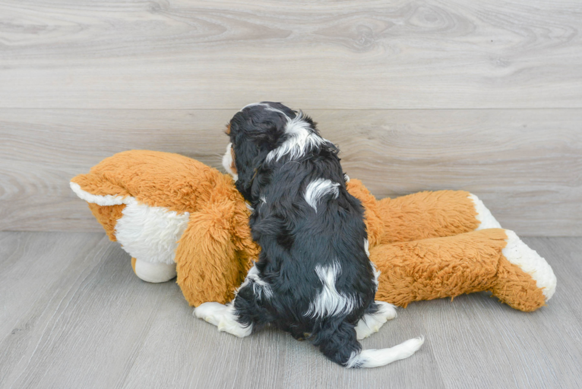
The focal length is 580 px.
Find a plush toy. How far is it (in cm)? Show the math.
Pixel: (223, 246)
Edge pixels: (73, 189), (551, 268)
Span in the image = sqrt((551 - 73)^2 + (268 - 189)^2) = 484 px
Real span: about 56.4 cm
Depth = focal length * real span / span in the image = 580 * 56.4 / 484 = 67.6 cm
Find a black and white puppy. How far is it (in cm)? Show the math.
Pixel: (303, 241)
Edge pixels: (258, 104), (342, 364)
Span in the image = sqrt((342 - 258)^2 + (364 - 104)^2) = 273 px
Real span: about 28.6 cm
Depth = focal length * real span / span in the image = 580 * 28.6 / 273 = 60.8 cm
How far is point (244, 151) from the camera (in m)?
0.620
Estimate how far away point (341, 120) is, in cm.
76.7
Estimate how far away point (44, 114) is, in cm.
78.0
